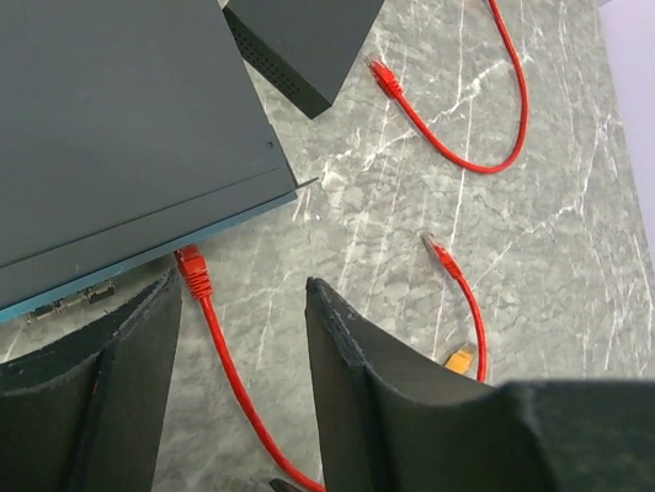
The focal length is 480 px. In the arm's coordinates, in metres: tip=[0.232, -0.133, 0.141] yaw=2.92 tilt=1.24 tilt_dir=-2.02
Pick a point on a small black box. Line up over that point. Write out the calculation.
Small black box: at (301, 16)
Going straight down, the gripper lands at: (113, 320)
Error right in the picture ≈ 0.103 m
Error up in the picture ≈ 0.220 m
Picture right, in the arm's axes = (cos(yaw), sin(yaw)) = (cos(2.92), sin(2.92)) = (-0.976, 0.220)
Picture up, in the arm's axes = (-sin(yaw), cos(yaw)) = (-0.220, -0.976)
Move = error right × picture right + error up × picture up = 0.103 × (-0.976, 0.220) + 0.220 × (-0.220, -0.976) = (-0.149, -0.192) m
Goal = tip + move = (0.232, -0.133) + (-0.149, -0.192) = (0.083, -0.325) m
Distance to move = √((-0.149)² + (-0.192)²) = 0.243 m
Lined up before moving (within 0.02 m)? 0.243 ≥ 0.02, so no
